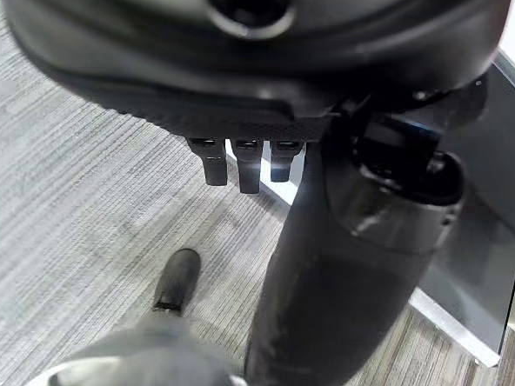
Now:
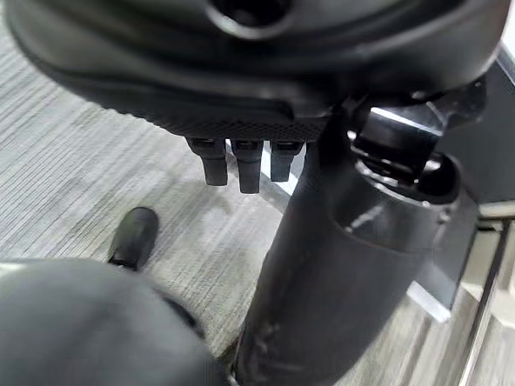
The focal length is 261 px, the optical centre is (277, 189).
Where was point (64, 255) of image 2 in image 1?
[114, 297]
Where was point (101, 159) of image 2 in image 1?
[149, 204]
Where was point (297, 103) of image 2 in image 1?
on the gripper
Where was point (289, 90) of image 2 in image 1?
on the gripper
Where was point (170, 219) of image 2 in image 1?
[210, 259]
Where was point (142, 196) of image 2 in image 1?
[185, 237]
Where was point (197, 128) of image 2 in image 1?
on the gripper
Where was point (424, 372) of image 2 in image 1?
out of view
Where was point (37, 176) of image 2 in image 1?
[93, 222]
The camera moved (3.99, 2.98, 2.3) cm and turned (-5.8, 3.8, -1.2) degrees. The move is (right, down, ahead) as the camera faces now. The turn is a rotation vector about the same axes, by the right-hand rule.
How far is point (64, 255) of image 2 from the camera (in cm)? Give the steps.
In image 1: (114, 297)
Lens distortion: small
With the camera's turn undone = (114, 297) rotated by (5.8, -3.8, 1.2) degrees = (93, 268)
Disparity in x = 93 - 64 = 29 px
Pixels from centre = 93 - 277 = -184 px
Depth = (focal length · move right - pixels from centre · move ahead) / disparity = (261 · 3.99 - (-184) · 2.3) / 29 = (1041.39 - (-423.2)) / 29 = 1464.59 / 29 = 50.5 cm
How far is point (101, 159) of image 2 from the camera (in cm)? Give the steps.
In image 1: (149, 204)
Lens distortion: small
With the camera's turn undone = (149, 204) rotated by (5.8, -3.8, 1.2) degrees = (127, 175)
Disparity in x = 127 - 101 = 26 px
Pixels from centre = 127 - 277 = -150 px
Depth = (focal length · move right - pixels from centre · move ahead) / disparity = (261 · 3.99 - (-150) · 2.3) / 26 = (1041.39 - (-345)) / 26 = 1386.39 / 26 = 53.3 cm
